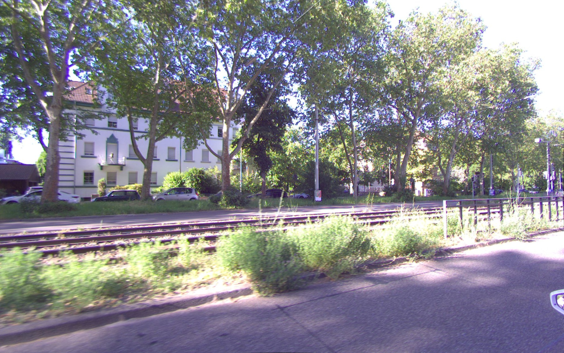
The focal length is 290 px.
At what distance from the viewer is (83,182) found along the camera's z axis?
3324 cm

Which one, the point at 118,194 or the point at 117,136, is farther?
the point at 117,136

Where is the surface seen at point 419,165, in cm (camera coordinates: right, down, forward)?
(2932, -278, 6275)

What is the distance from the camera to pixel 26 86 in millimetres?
16919

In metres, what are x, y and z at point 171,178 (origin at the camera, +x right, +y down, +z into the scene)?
(-14.00, -0.03, 35.93)

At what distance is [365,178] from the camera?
204ft

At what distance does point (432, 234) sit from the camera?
6.91 metres

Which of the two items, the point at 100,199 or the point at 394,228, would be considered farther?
the point at 100,199

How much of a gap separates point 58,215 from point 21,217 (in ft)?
4.64

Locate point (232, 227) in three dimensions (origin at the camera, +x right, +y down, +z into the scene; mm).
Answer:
(-1831, 1648, 10186)

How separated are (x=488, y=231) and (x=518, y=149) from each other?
6408 centimetres

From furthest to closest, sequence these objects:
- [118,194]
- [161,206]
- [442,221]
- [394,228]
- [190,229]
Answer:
[118,194] → [161,206] → [190,229] → [442,221] → [394,228]

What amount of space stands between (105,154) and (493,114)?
48956 millimetres

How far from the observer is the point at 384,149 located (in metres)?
36.3

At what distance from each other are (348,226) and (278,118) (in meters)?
23.2

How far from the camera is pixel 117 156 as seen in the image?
115 feet

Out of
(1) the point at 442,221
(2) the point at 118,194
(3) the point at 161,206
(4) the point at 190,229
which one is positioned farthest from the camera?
(2) the point at 118,194

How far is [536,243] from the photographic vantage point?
697 centimetres

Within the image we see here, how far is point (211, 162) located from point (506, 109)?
41.0m

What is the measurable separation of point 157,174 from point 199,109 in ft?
70.9

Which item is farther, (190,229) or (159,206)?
(159,206)

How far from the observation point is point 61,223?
1064cm

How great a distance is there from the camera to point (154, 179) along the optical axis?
3737 centimetres
